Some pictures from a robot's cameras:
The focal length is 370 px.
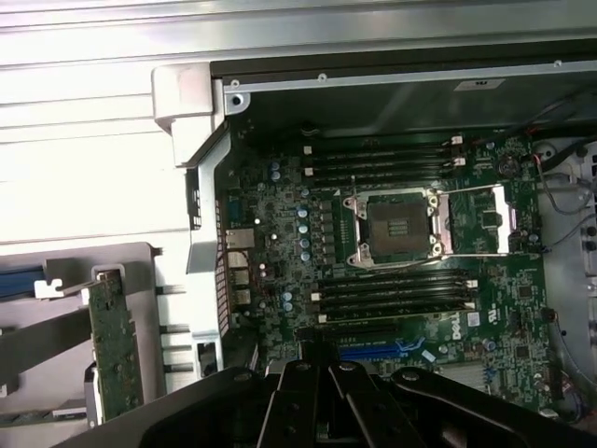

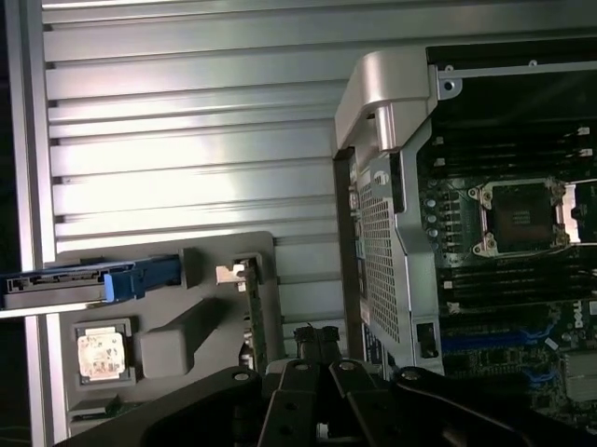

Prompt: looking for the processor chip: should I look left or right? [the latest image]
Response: left

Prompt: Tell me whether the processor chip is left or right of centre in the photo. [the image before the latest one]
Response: right

